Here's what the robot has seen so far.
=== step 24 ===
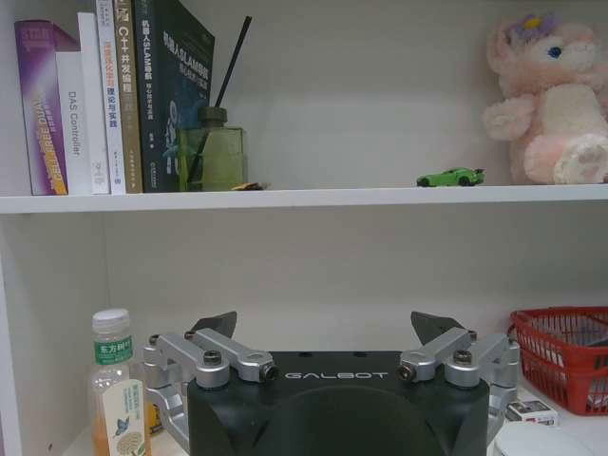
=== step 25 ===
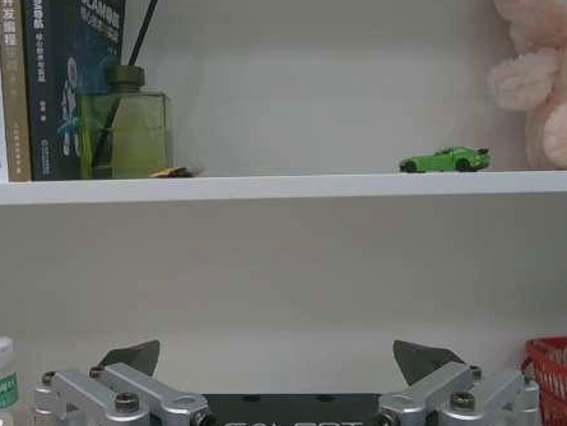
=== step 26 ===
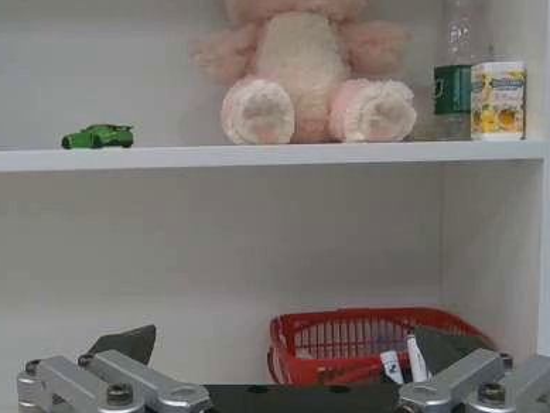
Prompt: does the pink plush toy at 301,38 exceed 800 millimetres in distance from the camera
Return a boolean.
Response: False

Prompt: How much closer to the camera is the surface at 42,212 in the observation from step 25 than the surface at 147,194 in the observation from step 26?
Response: 116 millimetres.

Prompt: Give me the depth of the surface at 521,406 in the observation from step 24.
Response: Approximately 551 millimetres.

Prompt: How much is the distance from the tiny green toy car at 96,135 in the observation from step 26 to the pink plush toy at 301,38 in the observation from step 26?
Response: Approximately 247 millimetres.

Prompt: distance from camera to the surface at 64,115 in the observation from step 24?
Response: Approximately 445 millimetres.

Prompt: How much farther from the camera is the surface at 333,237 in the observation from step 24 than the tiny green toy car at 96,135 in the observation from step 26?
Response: 140 millimetres.

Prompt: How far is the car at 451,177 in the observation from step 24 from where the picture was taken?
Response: Approximately 469 millimetres.

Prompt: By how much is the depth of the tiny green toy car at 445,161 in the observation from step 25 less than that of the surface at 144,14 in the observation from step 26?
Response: 237 millimetres.

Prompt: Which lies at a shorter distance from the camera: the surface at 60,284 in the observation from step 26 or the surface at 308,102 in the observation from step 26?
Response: The surface at 308,102 in the observation from step 26.

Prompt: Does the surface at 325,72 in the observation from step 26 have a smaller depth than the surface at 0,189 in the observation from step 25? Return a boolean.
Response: False

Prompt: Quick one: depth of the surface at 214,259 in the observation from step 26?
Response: Approximately 762 millimetres.

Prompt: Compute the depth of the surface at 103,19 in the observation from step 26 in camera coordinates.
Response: Approximately 713 millimetres.

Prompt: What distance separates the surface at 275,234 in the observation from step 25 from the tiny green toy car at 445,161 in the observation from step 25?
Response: Approximately 256 millimetres.

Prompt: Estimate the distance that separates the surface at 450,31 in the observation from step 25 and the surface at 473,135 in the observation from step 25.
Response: Approximately 139 millimetres.

